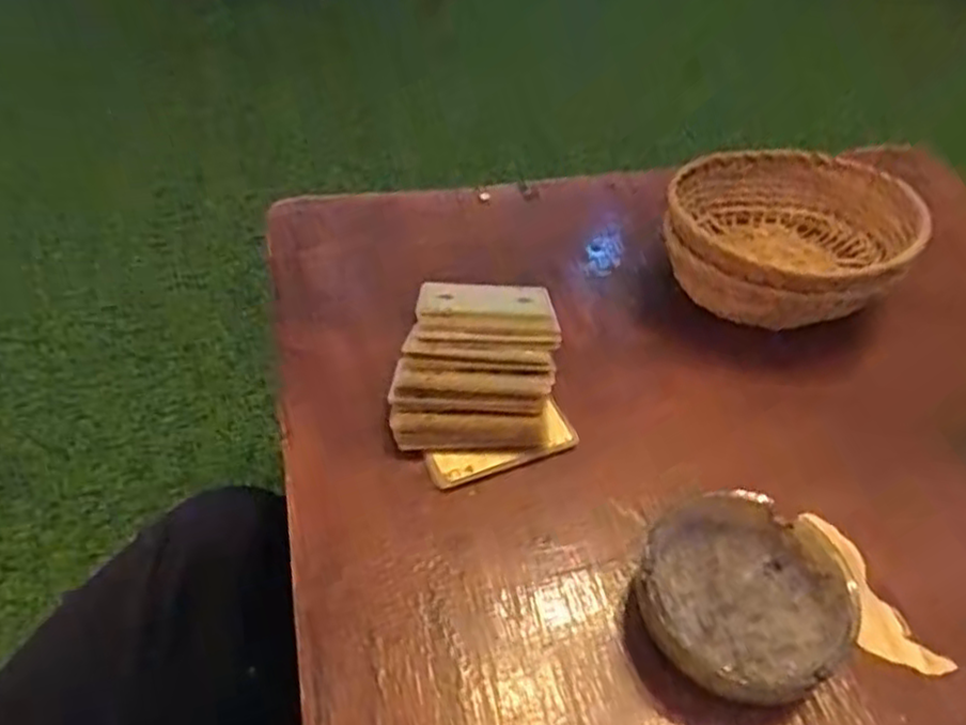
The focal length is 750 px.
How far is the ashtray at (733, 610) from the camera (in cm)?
36.5
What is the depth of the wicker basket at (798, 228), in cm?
51.9
